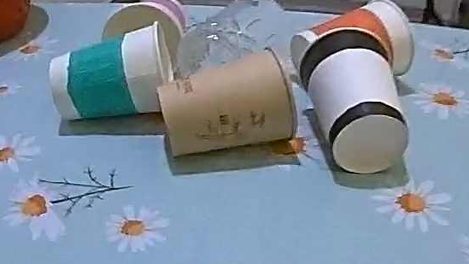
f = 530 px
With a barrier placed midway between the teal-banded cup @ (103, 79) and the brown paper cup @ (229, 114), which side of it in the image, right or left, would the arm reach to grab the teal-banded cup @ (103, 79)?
left

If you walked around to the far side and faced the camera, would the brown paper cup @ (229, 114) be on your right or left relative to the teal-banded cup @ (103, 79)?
left

